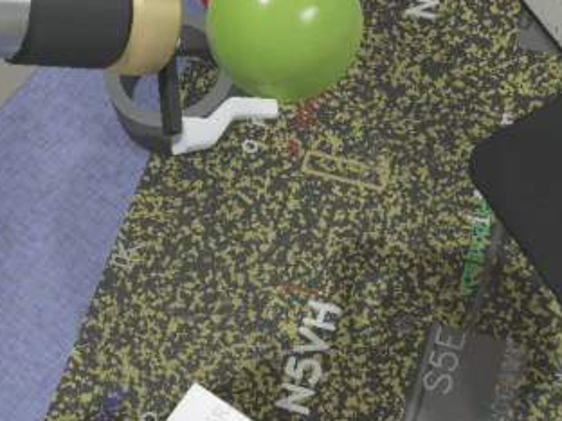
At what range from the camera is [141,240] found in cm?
105.2

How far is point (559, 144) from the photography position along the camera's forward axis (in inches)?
40.85

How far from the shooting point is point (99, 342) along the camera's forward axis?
40.24 inches

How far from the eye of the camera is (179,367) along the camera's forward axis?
100.8 centimetres

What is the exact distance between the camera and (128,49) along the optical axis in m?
0.668

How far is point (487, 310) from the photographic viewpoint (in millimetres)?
1002
